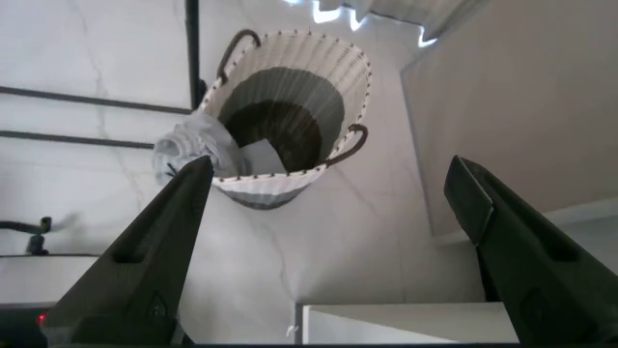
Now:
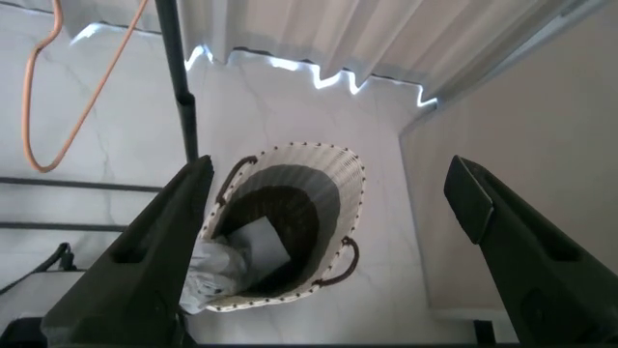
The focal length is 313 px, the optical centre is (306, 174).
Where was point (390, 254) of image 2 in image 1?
[393, 184]
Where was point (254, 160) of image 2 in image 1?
[256, 41]
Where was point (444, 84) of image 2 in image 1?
[444, 22]
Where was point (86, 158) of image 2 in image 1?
[78, 74]
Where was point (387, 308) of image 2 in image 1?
[390, 235]
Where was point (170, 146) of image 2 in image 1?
[166, 68]
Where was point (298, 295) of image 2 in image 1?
[305, 172]
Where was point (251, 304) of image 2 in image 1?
[255, 177]
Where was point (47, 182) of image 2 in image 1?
[37, 94]
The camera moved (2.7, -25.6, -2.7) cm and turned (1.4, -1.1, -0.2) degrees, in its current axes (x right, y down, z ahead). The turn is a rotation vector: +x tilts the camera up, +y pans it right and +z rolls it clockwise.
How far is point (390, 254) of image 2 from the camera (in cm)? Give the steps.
In image 1: (393, 184)
Lens distortion: small
With the camera's turn undone = (393, 184) rotated by (-1.4, 1.1, 0.2) degrees = (400, 192)
Shift in y = 192 - 254 = -62 px
Pixels from centre = 192 - 174 = 18 px
Depth = (focal length * move down - pixels from centre * move ahead) / shift = (313 * (-25.6) - 18 * (-2.7)) / (-62) = (-8012.8 - (-48.6)) / (-62) = -7964.2 / (-62) = 128.5 cm
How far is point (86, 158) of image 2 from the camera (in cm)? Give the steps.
In image 1: (78, 74)
Lens distortion: small
With the camera's turn undone = (78, 74) rotated by (-1.4, 1.1, 0.2) degrees = (89, 83)
Shift in y = 83 - 158 = -75 px
Pixels from centre = 83 - 174 = -91 px
Depth = (focal length * move down - pixels from centre * move ahead) / shift = (313 * (-25.6) - (-91) * (-2.7)) / (-75) = (-8012.8 - 245.7) / (-75) = -8258.5 / (-75) = 110.1 cm
